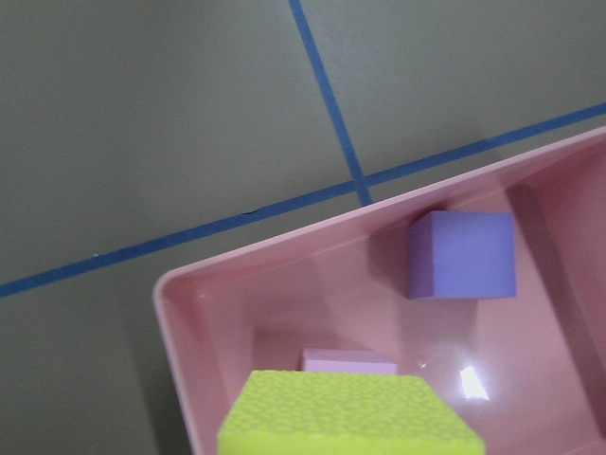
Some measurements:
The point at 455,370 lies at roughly 14.2 inches from the camera.
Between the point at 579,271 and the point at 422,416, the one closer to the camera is the point at 422,416.
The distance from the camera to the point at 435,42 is 16.3 inches.
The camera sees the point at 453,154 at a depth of 15.6 inches.
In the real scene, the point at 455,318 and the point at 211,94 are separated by 11.3 inches, point to point.
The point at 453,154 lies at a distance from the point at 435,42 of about 4.4 inches.
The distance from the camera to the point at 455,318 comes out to 14.5 inches.
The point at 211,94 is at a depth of 15.4 inches.
